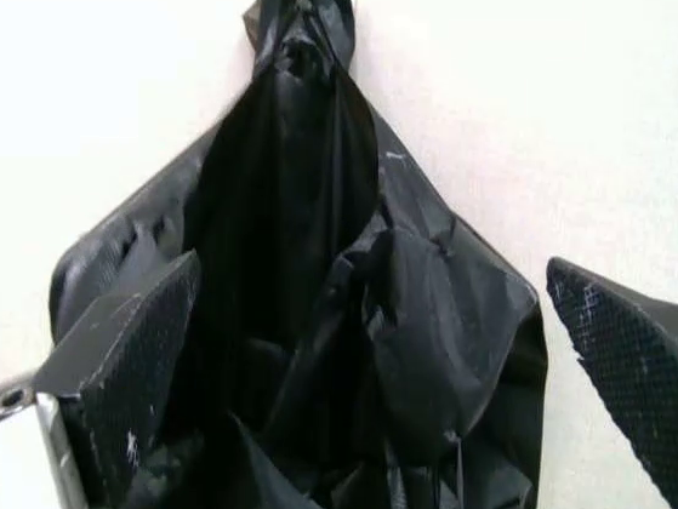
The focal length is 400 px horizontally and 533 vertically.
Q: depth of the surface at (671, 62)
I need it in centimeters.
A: I'd say 20.4 cm.
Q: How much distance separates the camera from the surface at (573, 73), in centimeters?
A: Maybe 21.2 cm.
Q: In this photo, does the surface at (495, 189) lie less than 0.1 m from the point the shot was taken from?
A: No
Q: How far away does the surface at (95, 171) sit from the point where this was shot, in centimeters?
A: Somewhere near 26.9 cm.
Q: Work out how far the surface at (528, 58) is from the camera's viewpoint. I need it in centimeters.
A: Looks like 21.5 cm.
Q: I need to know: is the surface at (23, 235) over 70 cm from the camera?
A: No
